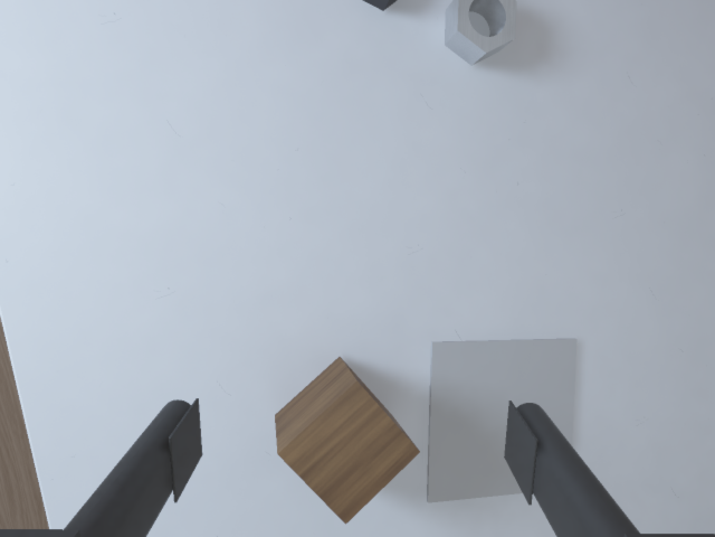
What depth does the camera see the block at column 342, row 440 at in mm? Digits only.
235
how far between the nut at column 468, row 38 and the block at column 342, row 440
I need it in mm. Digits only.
243
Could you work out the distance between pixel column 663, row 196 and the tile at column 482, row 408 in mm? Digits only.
205
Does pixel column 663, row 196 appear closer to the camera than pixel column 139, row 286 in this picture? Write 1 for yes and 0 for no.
0
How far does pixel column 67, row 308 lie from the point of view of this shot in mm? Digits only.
255
